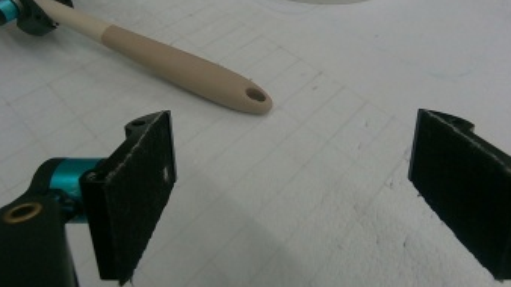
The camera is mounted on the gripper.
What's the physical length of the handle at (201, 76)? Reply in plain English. Around 0.167m long.
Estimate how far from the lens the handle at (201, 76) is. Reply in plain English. Depth: 0.200m.
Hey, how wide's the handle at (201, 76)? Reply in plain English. My estimate is 0.017m.
